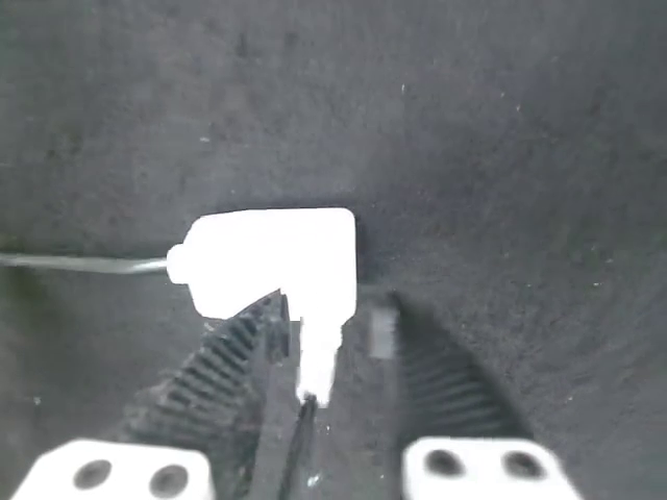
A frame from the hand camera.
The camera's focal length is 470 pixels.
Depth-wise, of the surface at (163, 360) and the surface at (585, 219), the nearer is the surface at (585, 219).
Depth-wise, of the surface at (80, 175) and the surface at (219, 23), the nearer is the surface at (219, 23).
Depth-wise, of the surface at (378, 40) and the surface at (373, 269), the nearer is the surface at (378, 40).
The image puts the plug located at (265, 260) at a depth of 14cm.
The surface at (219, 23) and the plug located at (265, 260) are 7cm apart.
